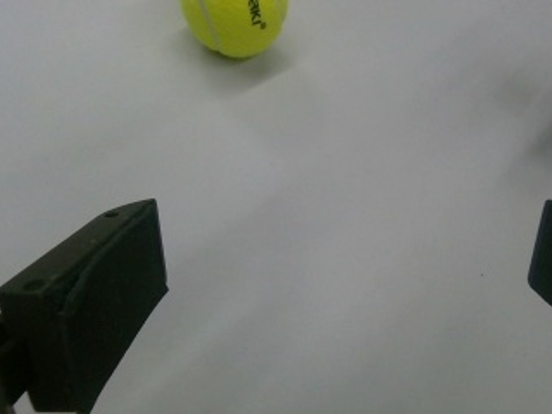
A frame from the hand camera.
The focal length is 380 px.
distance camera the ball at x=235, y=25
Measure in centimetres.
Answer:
21.7 cm or so.
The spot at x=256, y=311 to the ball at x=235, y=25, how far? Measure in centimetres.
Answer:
Around 16.0 cm.
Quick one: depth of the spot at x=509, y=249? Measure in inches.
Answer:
Roughly 8.8 in.
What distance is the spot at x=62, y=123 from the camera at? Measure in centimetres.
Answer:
That's 21.4 cm.
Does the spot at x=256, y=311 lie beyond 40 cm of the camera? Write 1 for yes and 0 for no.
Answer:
0
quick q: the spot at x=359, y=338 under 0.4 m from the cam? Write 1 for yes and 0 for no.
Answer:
1
